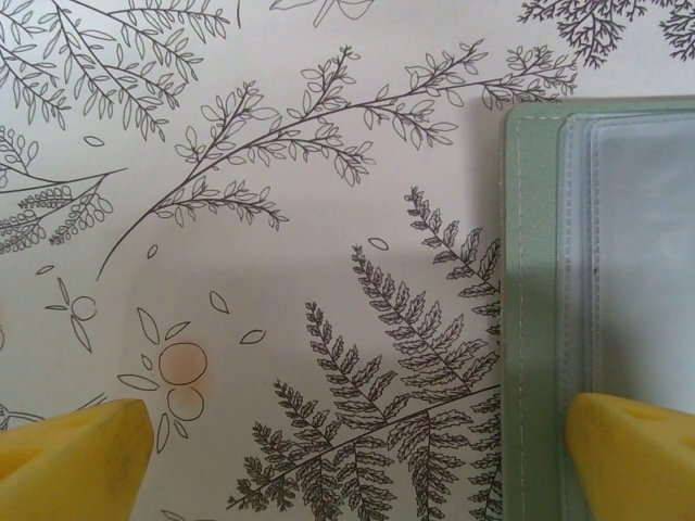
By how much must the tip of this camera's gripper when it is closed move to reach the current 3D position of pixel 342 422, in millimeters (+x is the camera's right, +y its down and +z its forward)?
(-4, 5, 10)

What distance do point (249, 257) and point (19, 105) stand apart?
7.7cm

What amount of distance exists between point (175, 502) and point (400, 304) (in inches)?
2.98

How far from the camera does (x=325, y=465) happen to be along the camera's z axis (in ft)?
0.339

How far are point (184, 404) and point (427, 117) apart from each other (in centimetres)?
9.4

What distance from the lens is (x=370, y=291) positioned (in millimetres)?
104

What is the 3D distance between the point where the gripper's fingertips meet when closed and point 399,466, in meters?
0.020

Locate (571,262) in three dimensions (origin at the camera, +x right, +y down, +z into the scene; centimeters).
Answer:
(5.0, 0.0, 9.6)

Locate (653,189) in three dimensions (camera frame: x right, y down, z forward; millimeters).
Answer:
(67, -16, 93)

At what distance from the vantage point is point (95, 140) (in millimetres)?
111

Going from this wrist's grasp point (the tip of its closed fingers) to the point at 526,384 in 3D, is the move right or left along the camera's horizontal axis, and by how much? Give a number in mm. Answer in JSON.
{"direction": "right", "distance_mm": 39}

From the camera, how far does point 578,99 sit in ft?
0.334

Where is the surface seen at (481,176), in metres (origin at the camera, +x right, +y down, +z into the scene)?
(0.032, -0.021, 0.103)

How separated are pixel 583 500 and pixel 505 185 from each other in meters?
0.075

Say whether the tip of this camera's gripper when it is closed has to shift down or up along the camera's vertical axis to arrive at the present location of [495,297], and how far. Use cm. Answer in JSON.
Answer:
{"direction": "up", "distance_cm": 2.5}

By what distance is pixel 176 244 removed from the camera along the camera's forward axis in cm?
10.8

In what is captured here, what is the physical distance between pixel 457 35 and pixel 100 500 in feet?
0.417

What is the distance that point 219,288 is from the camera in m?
0.107

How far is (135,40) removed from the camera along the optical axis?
0.112 m

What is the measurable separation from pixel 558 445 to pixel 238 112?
0.368 ft

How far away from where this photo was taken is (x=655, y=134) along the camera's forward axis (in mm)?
97

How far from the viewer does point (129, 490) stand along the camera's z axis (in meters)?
0.087
